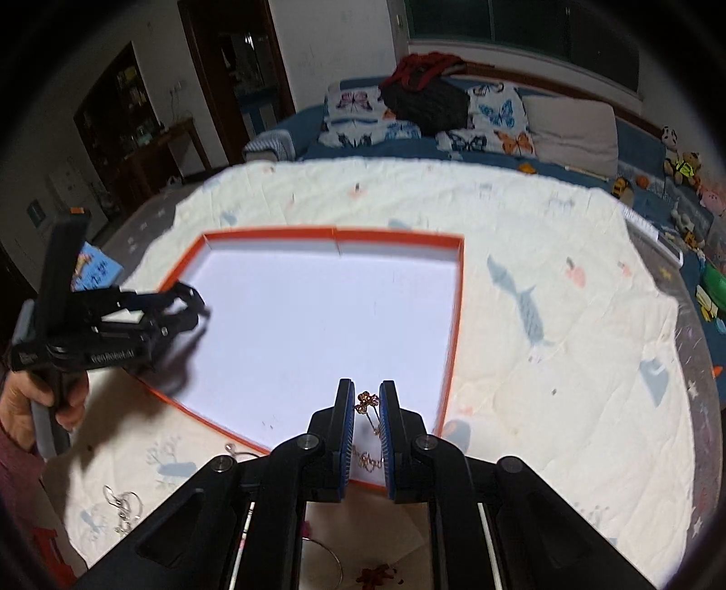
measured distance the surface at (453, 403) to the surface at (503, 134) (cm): 168
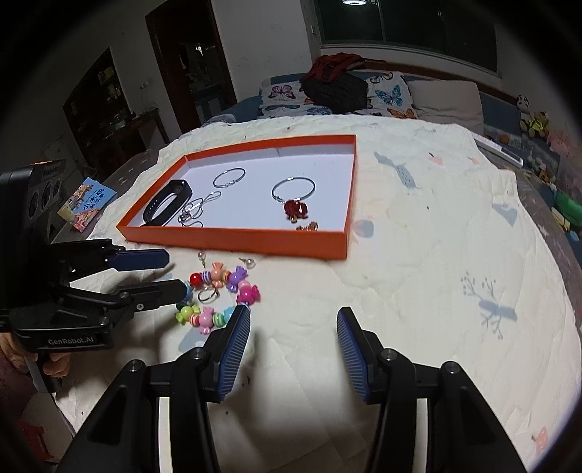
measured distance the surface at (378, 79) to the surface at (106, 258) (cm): 191
